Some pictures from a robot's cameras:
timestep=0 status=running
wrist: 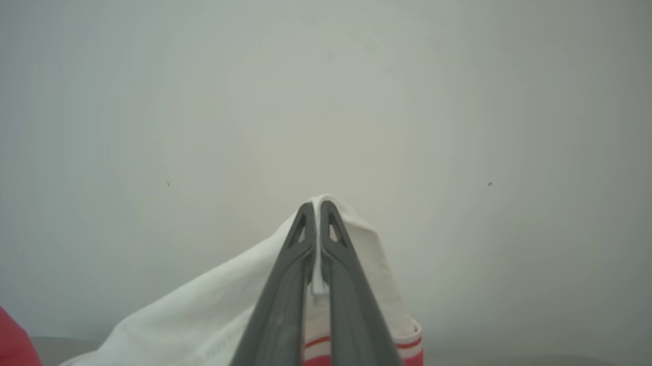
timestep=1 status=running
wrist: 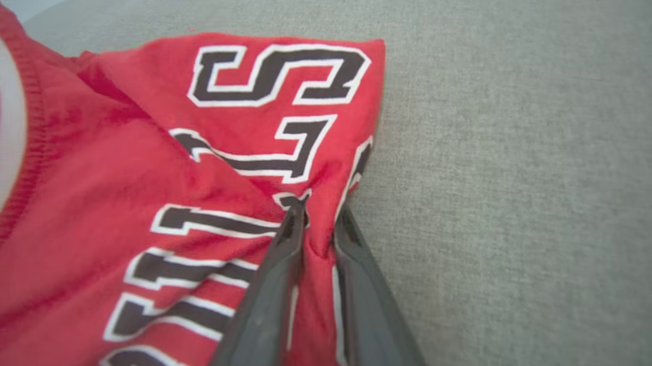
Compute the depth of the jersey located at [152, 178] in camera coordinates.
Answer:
94 millimeters
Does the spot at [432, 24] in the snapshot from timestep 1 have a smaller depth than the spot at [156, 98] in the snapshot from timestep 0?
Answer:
yes
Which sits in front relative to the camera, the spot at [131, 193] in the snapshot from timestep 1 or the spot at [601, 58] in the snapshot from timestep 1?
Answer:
the spot at [131, 193] in the snapshot from timestep 1
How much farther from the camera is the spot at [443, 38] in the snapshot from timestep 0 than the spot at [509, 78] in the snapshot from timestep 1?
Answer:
269 millimeters
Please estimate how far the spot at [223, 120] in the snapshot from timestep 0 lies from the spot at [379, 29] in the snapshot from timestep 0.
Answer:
297 millimeters
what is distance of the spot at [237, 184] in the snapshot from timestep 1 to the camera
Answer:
97 millimeters
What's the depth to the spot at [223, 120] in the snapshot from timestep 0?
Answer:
459 millimeters
